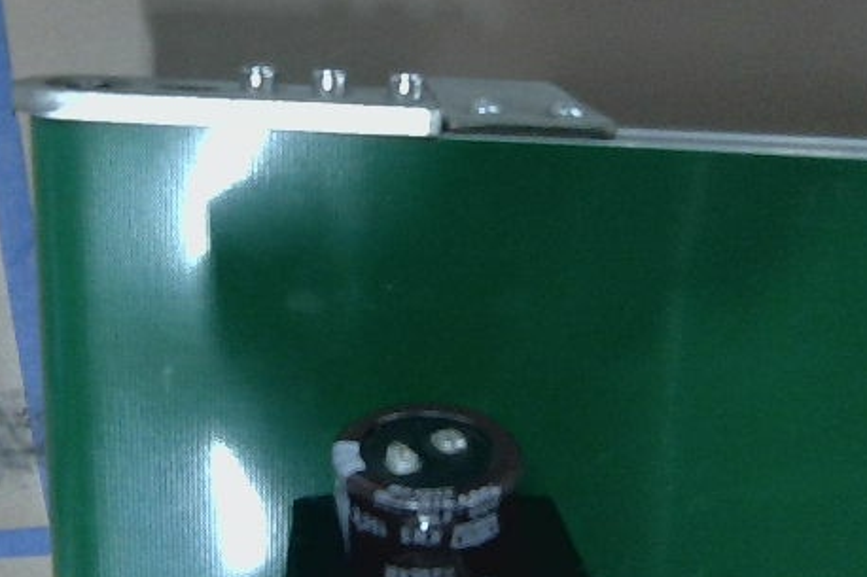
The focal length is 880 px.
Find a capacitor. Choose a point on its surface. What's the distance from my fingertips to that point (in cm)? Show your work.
Where the fingertips would meet: at (421, 551), depth: about 16.0 cm
Capacitor: at (426, 475), depth: about 13.6 cm
Forward = object depth - fingertip depth = 13.6 - 16.0 = -2.4 cm
Right of the fingertips: about -0.1 cm
Down from the fingertips: about -2.1 cm
Straight-line distance = sqrt(forward^2 + right^2 + down^2) = sqrt((-2.4)^2 + (-0.1)^2 + (-2.1)^2) = 3.2 cm
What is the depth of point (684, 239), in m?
0.169
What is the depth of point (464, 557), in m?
0.133
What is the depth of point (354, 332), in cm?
17.4
